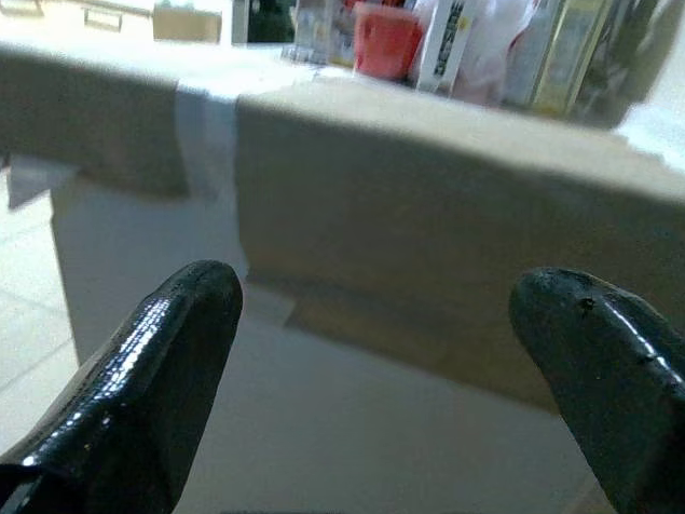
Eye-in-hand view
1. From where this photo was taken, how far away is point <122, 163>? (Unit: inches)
Somewhere near 13.5 in.
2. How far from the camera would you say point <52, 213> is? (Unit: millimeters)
Roughly 403 mm from the viewpoint.
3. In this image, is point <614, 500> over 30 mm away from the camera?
yep
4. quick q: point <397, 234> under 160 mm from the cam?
nope
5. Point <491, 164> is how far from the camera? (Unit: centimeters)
Around 26.9 cm.
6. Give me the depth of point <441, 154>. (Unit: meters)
0.275 m or so.
